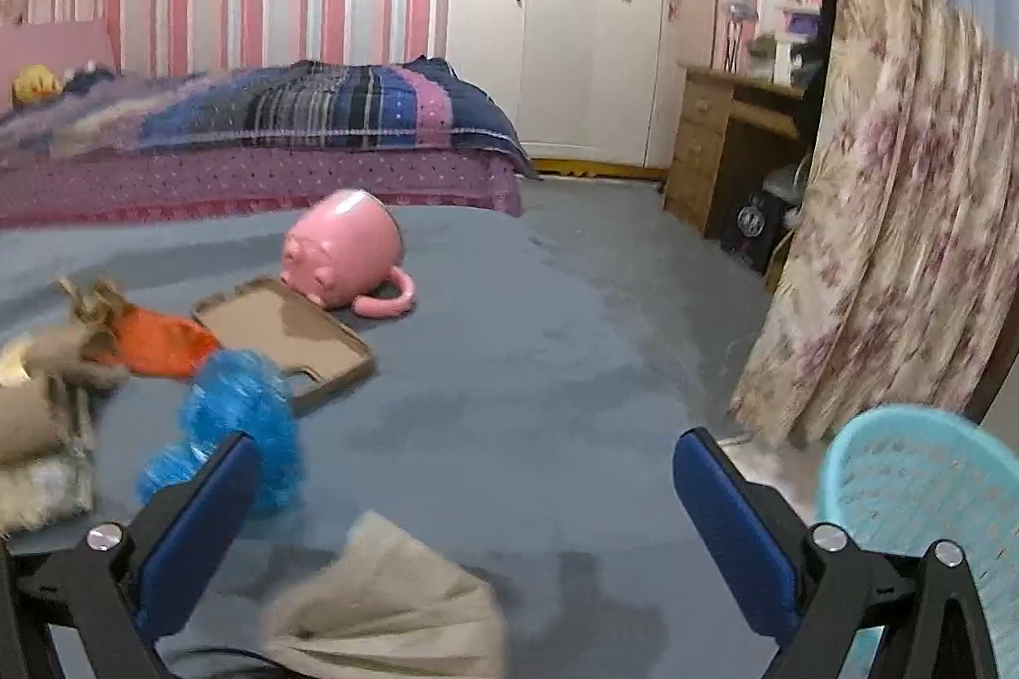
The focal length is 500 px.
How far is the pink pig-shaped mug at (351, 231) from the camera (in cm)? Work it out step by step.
Physical span ≈ 8.9 cm
Edges: (345, 308), (355, 188)
Span in the image = √((355 - 345)² + (308 - 188)²) = 120 px
Depth = focal length × physical span / span in the image = 500 × 8.9 / 120 = 37.1 cm
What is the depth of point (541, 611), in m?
0.168
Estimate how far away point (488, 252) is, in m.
0.455
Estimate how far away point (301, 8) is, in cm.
264.4
